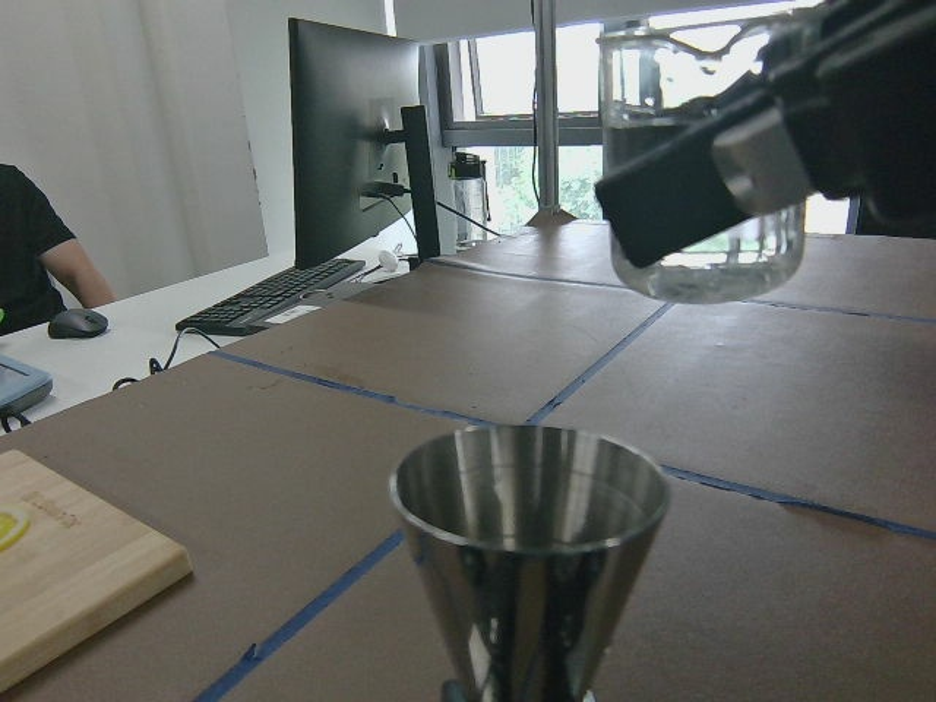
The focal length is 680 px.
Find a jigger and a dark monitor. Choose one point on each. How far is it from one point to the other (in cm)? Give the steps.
Jigger: at (502, 574), depth: about 14.1 cm
Dark monitor: at (359, 116), depth: about 103.1 cm
Gap in the image plane: about 44.3 cm
Depth gap = 103.1 - 14.1 = 89.0 cm
Total distance = sqrt(gap in the image plane^2 + depth gap^2) = sqrt(44.3^2 + 89.0^2) = 99.4 cm
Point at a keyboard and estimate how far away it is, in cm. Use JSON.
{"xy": [274, 291], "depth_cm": 128.1}
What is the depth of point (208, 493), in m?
0.487
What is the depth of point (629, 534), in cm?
14.4
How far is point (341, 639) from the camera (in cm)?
34.7
